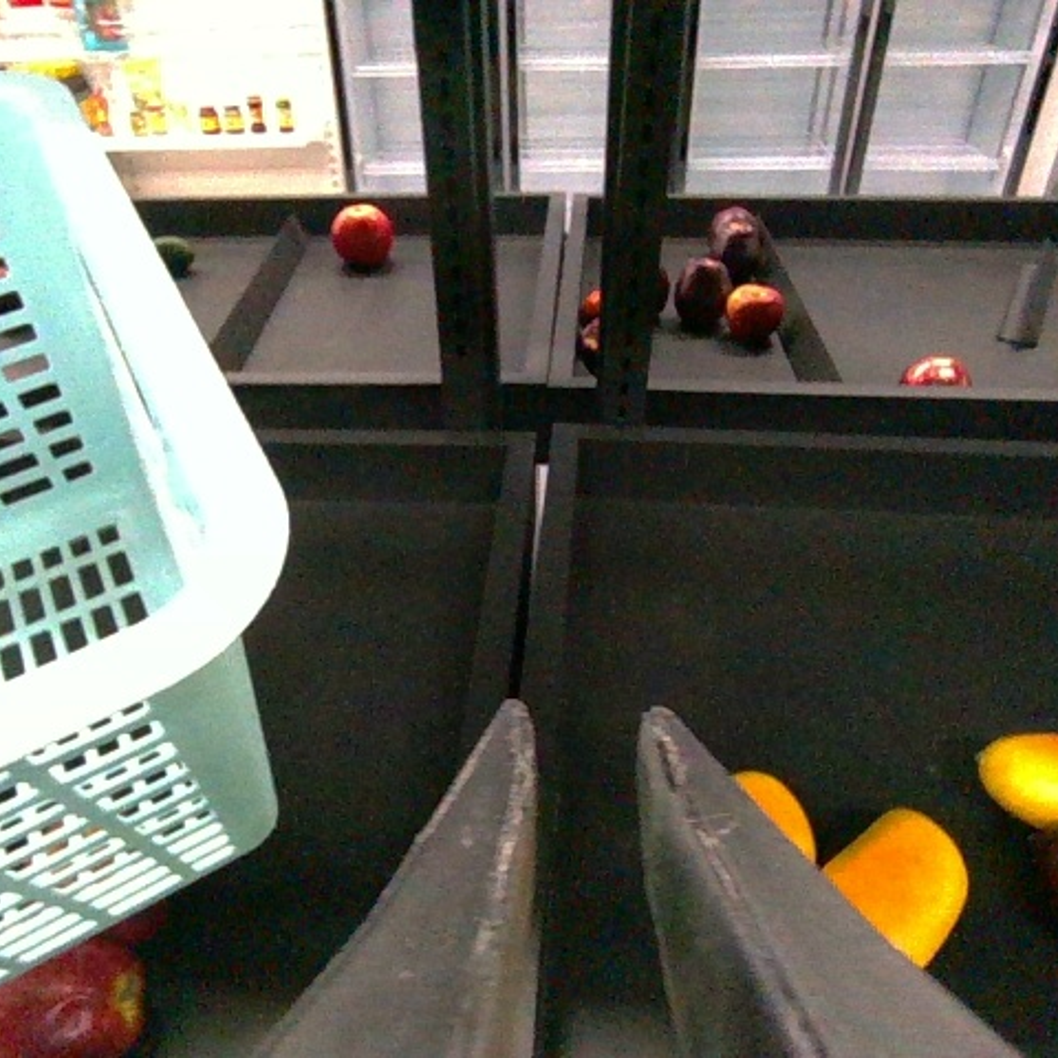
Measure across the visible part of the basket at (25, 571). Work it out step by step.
True size ≈ 31.3 cm
Opposite edges: (46, 82), (46, 955)
Size in the image = 955 - 82 = 873 px
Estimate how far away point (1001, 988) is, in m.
0.470
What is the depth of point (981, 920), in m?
0.503
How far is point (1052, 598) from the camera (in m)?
0.726
